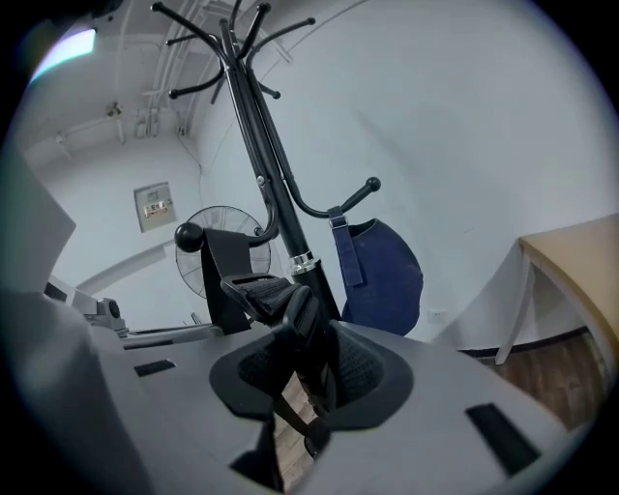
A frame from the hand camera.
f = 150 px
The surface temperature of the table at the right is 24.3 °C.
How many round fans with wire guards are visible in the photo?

One fan

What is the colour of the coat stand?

The coat stand is black.

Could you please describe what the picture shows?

The picture shows a wide-angle indoor view of a tall stand with ball-tipped hooks, from which a dark blue fabric item and a dark strap hang, with a round fan behind it, a table to the right and a gripper in the foreground.

what depth is point (x=404, y=327) at

Estimated at 188 millimeters.

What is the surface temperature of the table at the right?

24.3 °C

